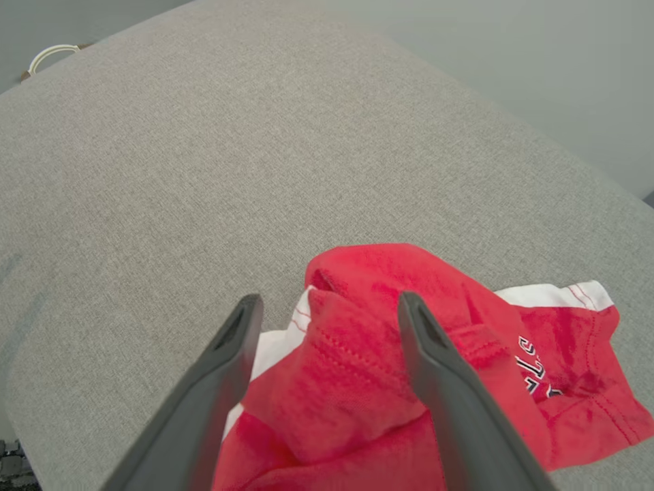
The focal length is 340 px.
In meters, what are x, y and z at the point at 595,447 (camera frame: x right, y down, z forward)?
(0.144, 0.108, 0.175)

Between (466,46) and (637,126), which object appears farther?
(466,46)

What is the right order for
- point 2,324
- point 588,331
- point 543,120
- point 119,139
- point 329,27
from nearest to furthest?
1. point 588,331
2. point 2,324
3. point 119,139
4. point 329,27
5. point 543,120

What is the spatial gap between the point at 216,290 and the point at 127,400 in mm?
84

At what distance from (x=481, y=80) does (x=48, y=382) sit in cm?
70.2

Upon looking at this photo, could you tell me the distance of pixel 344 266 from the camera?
0.558ft

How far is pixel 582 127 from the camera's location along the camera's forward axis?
1.691 feet

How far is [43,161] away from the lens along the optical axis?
0.287 metres

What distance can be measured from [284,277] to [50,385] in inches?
6.58

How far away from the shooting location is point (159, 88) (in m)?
0.328

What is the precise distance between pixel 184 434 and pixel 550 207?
0.303 meters

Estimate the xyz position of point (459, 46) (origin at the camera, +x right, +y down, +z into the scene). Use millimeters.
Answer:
(231, -348, 579)

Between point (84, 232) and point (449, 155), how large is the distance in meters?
0.304

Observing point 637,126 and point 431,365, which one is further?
point 637,126

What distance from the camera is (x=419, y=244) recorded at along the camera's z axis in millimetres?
242

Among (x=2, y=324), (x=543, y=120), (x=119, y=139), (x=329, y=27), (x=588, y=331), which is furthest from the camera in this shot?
(x=543, y=120)

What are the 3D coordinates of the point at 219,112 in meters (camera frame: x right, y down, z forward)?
(-0.099, -0.122, 0.308)

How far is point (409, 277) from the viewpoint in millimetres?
173

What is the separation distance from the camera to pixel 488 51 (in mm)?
549

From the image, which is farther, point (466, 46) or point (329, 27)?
point (466, 46)

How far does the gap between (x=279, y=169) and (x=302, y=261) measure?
3.40 inches

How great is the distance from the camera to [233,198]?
26.0 cm

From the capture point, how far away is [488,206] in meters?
0.266
